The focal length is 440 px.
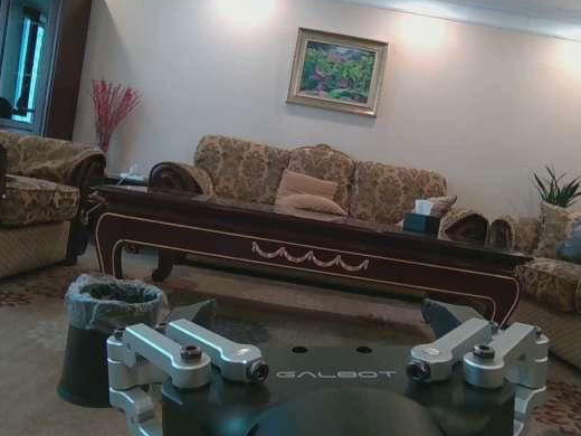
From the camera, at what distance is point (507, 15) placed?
3719 mm

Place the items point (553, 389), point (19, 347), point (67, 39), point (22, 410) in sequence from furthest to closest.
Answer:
point (67, 39)
point (553, 389)
point (19, 347)
point (22, 410)

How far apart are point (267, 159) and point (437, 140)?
1502mm

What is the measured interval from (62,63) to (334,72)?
223.0cm

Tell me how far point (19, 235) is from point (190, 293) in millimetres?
819

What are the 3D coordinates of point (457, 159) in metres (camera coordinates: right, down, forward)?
(1.465, -0.514, 3.782)

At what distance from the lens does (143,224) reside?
5.605 feet

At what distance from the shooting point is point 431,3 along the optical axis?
3721 millimetres

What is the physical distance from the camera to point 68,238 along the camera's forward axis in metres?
2.356

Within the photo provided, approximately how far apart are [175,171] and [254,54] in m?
1.478

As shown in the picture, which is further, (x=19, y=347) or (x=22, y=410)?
(x=19, y=347)

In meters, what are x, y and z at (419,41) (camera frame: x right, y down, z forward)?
(1.127, -1.536, 3.739)

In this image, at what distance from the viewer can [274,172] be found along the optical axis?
11.547 ft

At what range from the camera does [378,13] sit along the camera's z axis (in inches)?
147.05

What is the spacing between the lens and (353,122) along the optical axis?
12.428 ft

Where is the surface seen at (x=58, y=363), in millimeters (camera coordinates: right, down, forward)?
(-676, 426, 1292)

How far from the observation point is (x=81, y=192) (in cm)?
238.0

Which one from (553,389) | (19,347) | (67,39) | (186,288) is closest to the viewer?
(19,347)

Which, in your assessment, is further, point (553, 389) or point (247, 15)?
point (247, 15)

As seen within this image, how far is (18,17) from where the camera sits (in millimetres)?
3435

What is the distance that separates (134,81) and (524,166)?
11.461 ft

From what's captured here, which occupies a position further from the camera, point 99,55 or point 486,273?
point 99,55

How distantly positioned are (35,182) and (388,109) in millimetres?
2804
